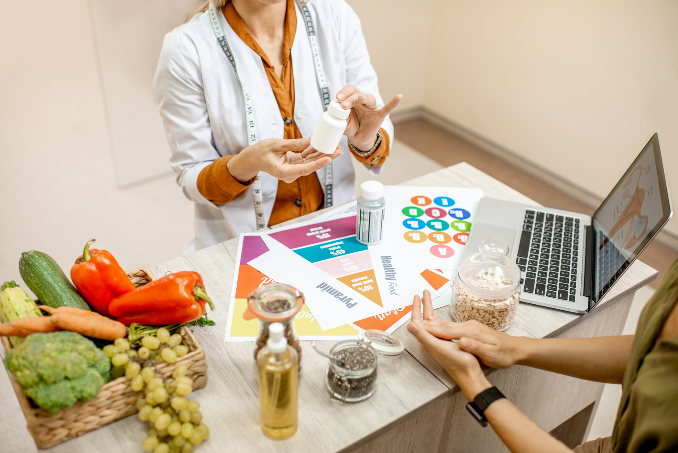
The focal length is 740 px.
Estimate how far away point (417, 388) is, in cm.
113.9
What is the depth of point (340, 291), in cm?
132.1
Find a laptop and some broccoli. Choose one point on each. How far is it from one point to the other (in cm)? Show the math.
Laptop: pixel (579, 237), depth ≈ 145.8 cm
Broccoli: pixel (59, 368), depth ≈ 100.5 cm
Difference across the image ≈ 87.5 cm
Depth difference = 145.8 - 100.5 = 45.3 cm
Total distance = √(difference across the image² + depth difference²) = √(87.5² + 45.3²) = 98.5 cm
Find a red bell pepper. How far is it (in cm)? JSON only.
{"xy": [163, 302], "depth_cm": 112.6}
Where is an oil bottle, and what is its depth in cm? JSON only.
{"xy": [277, 385], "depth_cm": 99.9}
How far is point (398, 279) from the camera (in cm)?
136.0
